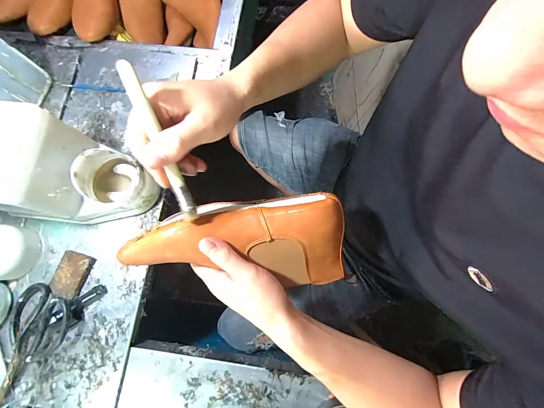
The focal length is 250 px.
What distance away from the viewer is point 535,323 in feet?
0.633

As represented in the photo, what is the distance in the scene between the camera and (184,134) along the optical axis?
0.214m

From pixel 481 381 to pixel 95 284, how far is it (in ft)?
1.739

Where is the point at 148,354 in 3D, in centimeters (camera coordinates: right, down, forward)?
(-19.6, 24.1, 39.5)

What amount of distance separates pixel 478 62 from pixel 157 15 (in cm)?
74.6

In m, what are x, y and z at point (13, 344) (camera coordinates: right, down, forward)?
(-0.402, 0.220, 0.386)

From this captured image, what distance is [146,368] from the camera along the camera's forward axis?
15.29 inches

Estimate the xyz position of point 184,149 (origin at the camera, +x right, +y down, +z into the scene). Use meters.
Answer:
(-0.077, -0.048, 0.219)

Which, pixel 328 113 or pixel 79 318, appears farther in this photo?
pixel 328 113

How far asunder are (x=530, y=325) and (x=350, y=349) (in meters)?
0.167

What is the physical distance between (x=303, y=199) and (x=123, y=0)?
0.643m

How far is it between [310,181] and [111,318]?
0.483 m

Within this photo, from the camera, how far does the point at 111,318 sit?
1.321 feet

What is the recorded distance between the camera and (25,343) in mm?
384

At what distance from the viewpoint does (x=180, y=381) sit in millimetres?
385

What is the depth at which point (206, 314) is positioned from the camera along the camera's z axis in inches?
24.94

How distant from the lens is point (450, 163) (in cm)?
24.9

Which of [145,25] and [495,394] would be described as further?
[145,25]

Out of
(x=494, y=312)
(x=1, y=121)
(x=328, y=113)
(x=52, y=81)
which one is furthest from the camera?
(x=328, y=113)

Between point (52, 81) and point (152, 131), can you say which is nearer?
point (152, 131)

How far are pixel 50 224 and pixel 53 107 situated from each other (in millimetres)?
244

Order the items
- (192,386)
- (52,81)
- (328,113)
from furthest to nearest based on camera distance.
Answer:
1. (328,113)
2. (52,81)
3. (192,386)

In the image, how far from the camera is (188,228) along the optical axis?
273 millimetres
